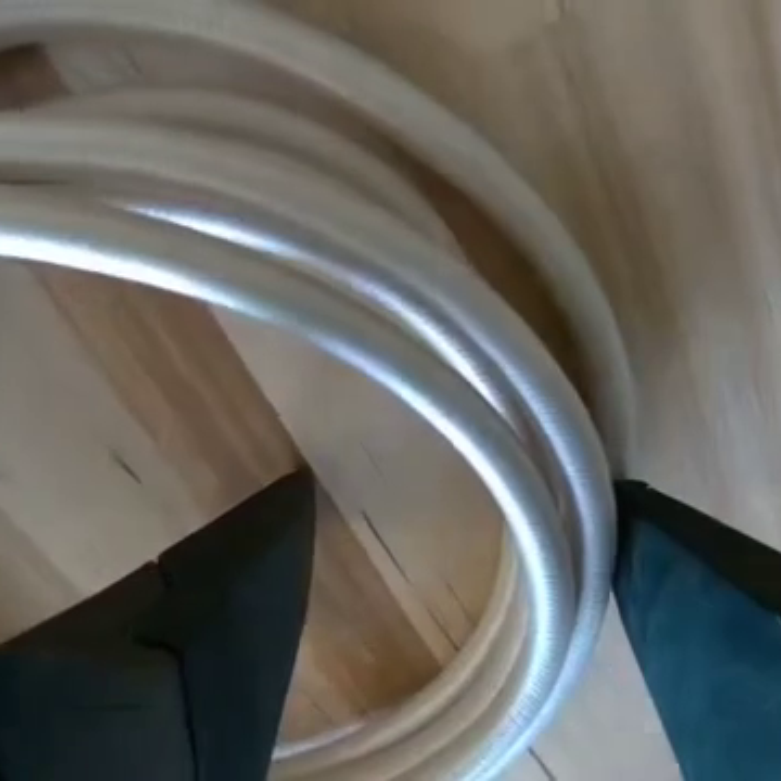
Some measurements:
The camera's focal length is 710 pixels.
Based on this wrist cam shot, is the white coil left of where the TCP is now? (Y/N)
Y

